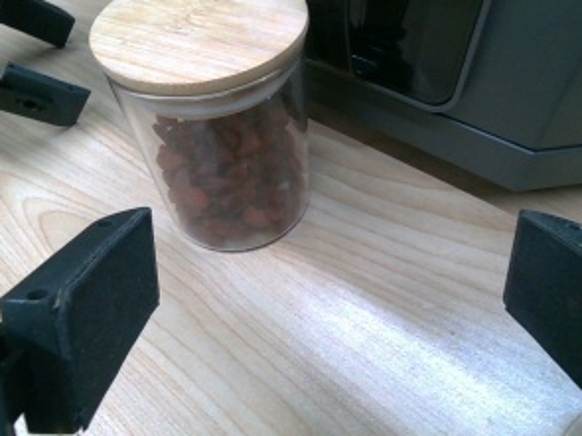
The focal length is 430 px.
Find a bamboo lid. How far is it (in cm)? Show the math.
Position in the image: (202, 30)
Opposite edges: (90, 42), (306, 21)
Size in the image = √((306 − 90)² + (42 − 21)²) = 217 px
True size ≈ 6.4 cm
Depth = focal length × true size / size in the image = 430 × 6.4 / 217 = 12.7 cm
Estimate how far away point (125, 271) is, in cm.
8.0
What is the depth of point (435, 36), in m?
0.143
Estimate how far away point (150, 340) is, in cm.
15.7
